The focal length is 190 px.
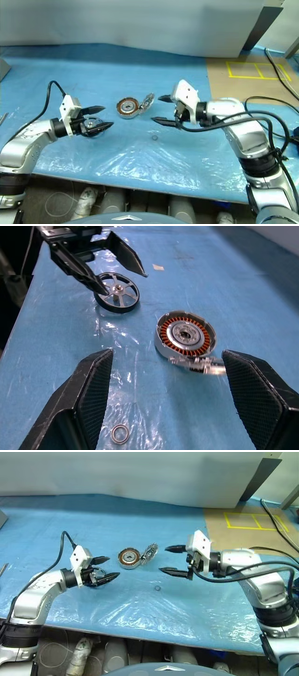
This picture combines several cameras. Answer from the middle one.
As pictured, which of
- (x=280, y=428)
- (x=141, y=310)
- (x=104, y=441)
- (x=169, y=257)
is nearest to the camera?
(x=280, y=428)

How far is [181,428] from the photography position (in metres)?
0.23

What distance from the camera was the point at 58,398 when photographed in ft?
0.21

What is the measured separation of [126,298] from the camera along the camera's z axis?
35.4 centimetres

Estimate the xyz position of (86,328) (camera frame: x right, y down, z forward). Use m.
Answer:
(-0.105, -0.019, 0.318)

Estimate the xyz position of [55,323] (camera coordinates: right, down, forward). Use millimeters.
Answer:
(-159, -27, 318)

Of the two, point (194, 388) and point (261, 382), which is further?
point (194, 388)

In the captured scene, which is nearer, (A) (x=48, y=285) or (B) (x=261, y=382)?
(B) (x=261, y=382)

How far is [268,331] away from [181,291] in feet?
0.64

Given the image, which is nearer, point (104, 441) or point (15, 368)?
point (104, 441)

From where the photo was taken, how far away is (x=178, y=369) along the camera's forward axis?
0.28 meters

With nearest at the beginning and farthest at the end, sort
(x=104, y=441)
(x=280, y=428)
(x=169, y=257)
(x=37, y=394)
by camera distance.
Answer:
(x=280, y=428) < (x=104, y=441) < (x=37, y=394) < (x=169, y=257)

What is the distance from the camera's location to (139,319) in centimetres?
34.5

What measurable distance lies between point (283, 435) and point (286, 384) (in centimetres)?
1.8

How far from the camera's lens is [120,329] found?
323mm

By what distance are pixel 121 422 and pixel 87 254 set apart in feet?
0.74

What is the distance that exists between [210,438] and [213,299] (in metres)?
0.29

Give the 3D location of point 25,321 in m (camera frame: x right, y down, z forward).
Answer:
(-0.211, -0.030, 0.316)

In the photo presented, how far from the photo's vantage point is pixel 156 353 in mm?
296

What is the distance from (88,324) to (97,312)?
1.32 inches

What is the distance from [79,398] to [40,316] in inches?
12.47

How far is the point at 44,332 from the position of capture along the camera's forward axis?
303mm

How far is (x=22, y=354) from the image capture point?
271 millimetres
